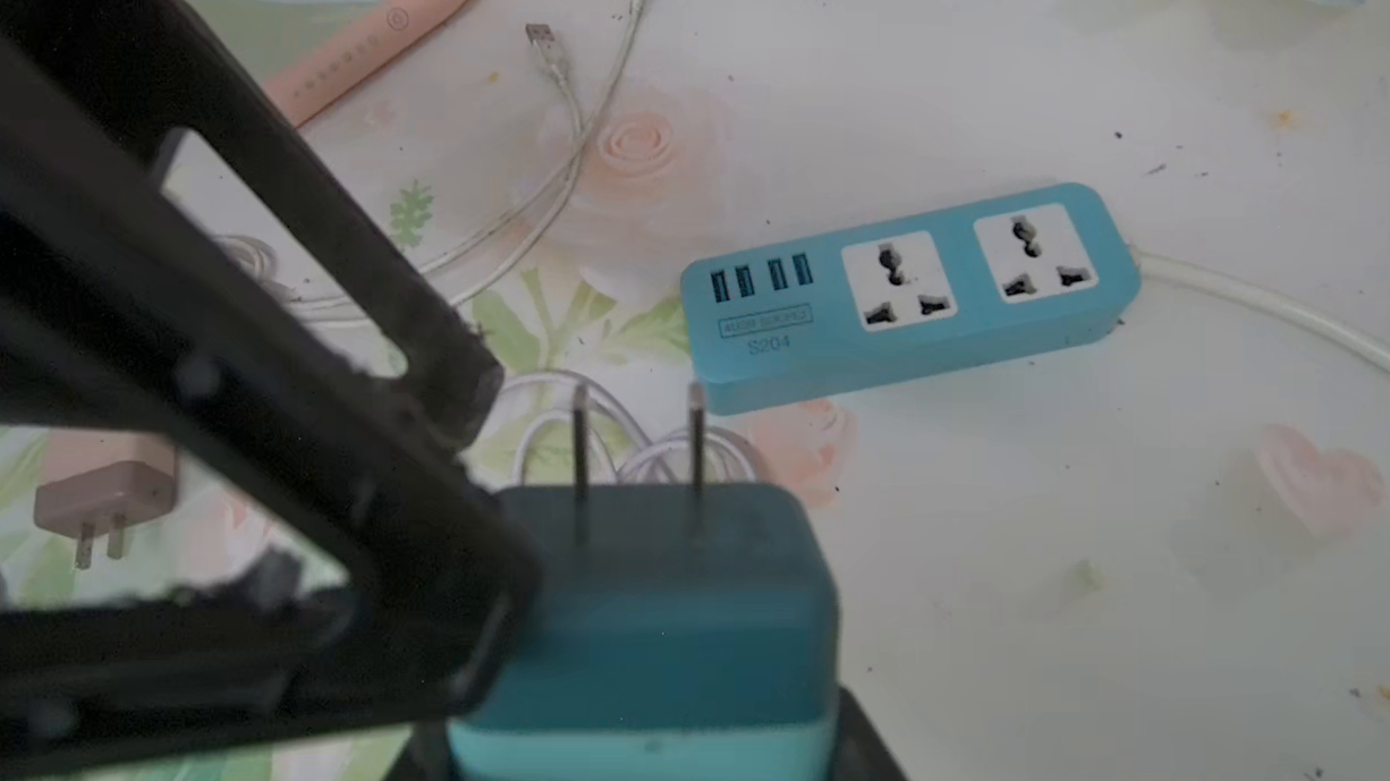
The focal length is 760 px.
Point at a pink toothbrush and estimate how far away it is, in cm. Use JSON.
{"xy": [424, 3], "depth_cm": 39.5}
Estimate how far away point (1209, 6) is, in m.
0.344
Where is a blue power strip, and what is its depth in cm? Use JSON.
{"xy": [991, 281], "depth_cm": 26.8}
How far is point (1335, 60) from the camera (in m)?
0.325
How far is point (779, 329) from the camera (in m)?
0.270
